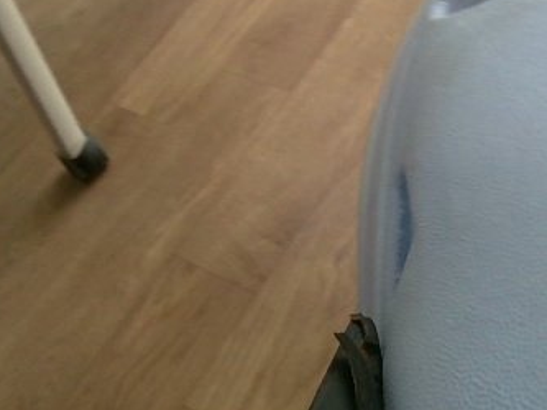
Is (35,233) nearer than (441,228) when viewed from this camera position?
No

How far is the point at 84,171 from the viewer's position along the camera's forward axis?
72.9 centimetres

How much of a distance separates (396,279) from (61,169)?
76.4 cm

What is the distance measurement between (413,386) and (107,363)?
609 millimetres

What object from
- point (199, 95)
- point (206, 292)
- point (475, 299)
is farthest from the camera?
point (199, 95)

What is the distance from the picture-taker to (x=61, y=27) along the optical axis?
3.069 feet

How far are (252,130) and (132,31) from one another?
265 mm

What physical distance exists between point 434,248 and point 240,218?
23.89 inches

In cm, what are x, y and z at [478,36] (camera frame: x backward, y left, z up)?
(-9.4, -3.0, 2.5)

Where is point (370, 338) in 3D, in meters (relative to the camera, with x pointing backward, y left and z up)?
(-0.083, -0.012, -0.017)

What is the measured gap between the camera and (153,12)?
894mm

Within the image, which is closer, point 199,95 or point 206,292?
point 206,292

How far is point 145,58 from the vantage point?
851 mm

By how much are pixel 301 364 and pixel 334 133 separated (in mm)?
253

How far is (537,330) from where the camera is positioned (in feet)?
0.201

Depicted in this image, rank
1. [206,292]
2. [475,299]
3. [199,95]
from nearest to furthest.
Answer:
1. [475,299]
2. [206,292]
3. [199,95]

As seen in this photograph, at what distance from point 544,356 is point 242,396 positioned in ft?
1.796

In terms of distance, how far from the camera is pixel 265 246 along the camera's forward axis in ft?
2.143

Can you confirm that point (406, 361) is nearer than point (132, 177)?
Yes

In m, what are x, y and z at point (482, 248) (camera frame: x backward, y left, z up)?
(-0.070, -0.023, -0.005)

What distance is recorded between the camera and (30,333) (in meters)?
0.685

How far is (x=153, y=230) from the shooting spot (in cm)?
70.5

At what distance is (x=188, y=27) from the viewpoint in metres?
0.858
